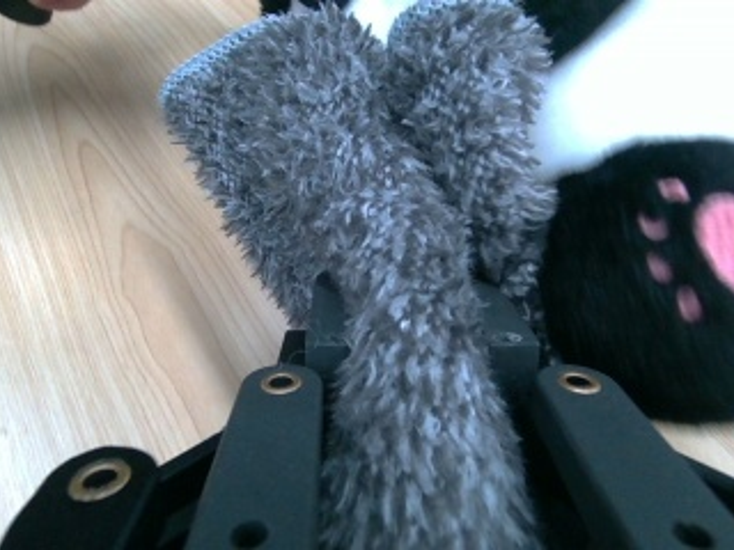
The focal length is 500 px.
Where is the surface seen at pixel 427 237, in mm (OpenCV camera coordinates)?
(11, -7, 87)

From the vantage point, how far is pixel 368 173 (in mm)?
96

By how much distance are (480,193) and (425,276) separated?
0.024m

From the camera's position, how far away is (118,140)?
0.756 feet

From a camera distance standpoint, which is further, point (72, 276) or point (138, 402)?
point (72, 276)

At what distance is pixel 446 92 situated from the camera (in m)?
0.101

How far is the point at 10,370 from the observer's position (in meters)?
0.171

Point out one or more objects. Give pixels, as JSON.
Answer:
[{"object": "round black paw", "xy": [696, 280]}]

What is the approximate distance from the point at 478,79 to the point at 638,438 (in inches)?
2.74

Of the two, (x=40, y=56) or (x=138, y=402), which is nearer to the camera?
(x=138, y=402)

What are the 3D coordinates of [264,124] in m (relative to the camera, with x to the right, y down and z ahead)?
(-0.023, -0.034, 0.111)

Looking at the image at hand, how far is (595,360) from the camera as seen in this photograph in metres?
0.096

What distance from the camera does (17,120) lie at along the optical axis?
0.778 feet

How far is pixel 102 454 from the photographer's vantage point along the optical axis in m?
0.061

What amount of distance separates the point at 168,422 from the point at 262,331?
1.70 inches

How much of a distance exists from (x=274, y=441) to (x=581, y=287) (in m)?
0.068

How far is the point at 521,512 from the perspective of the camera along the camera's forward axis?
0.209 feet

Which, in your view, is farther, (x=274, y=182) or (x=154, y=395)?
(x=154, y=395)
